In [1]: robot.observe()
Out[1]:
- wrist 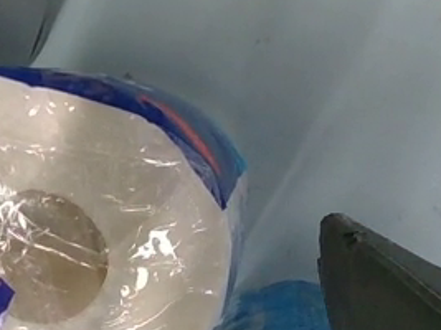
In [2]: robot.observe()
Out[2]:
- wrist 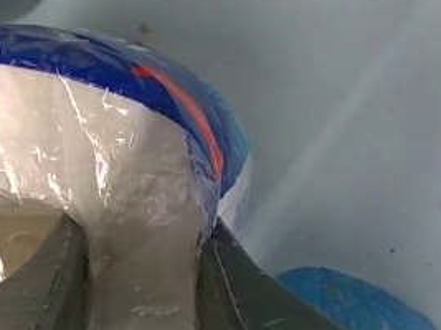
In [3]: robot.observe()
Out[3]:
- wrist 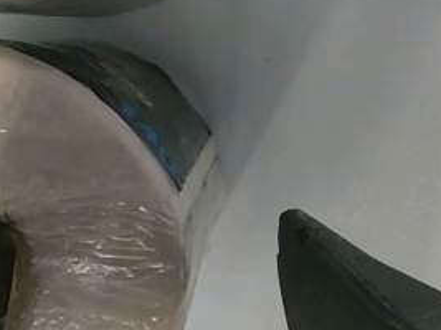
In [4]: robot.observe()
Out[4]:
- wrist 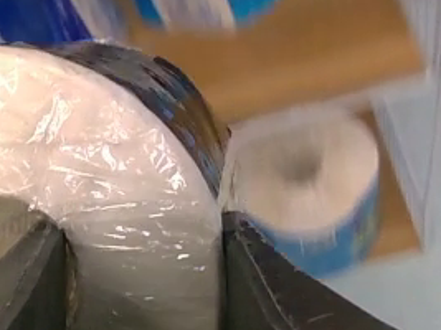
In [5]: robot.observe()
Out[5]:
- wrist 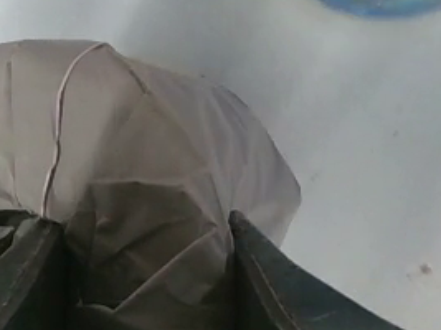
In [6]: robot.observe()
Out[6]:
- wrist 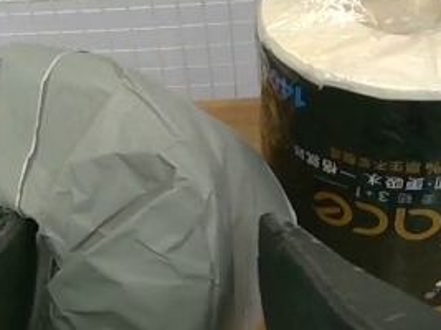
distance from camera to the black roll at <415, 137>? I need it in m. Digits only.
0.202
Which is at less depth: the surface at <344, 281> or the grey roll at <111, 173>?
surface at <344, 281>
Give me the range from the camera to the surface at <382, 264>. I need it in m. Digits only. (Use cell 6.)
0.238
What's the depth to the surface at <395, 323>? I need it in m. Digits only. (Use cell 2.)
0.233
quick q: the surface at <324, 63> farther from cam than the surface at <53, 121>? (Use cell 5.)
Yes
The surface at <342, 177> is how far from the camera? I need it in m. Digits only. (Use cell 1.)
0.276
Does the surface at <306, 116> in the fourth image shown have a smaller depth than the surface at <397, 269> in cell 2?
No
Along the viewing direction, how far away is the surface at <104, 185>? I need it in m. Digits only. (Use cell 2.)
0.134
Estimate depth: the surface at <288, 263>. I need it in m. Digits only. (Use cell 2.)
0.255
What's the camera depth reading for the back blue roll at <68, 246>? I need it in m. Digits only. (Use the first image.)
0.178
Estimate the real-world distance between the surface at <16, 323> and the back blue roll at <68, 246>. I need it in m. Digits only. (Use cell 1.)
0.028
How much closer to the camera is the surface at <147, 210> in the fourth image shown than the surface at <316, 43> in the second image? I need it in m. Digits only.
0.113
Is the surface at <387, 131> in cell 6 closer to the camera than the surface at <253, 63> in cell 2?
Yes
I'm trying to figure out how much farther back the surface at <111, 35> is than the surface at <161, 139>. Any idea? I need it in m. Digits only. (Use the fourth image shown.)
0.244
